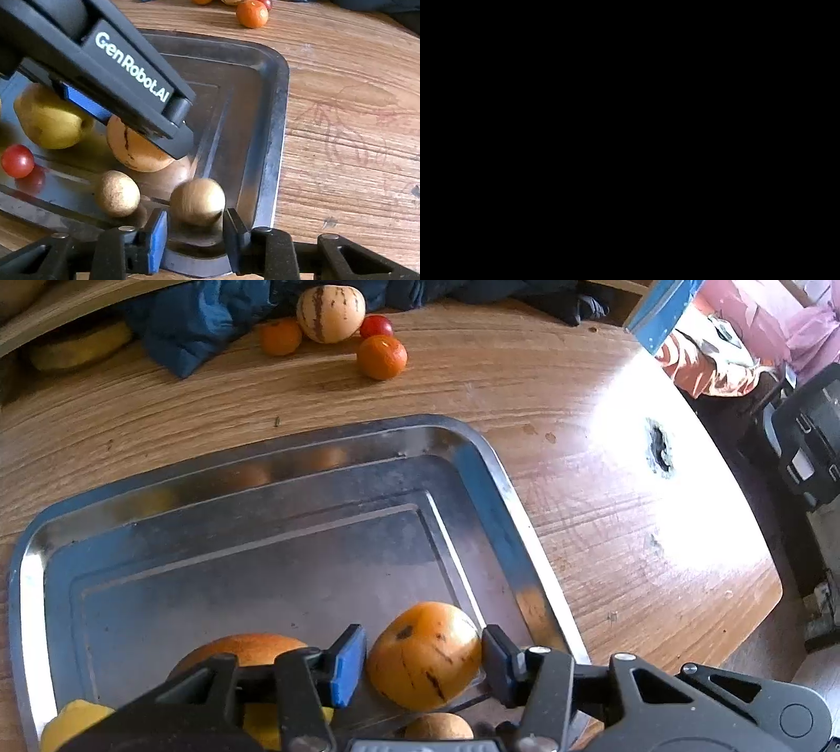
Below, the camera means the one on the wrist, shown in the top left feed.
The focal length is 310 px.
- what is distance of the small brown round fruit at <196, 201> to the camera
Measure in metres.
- 0.139 metres.
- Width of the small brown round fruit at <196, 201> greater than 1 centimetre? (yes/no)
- Yes.
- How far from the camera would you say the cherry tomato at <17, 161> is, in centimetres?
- 18.7 centimetres.
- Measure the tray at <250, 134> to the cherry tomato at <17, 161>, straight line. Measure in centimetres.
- 16.5 centimetres.
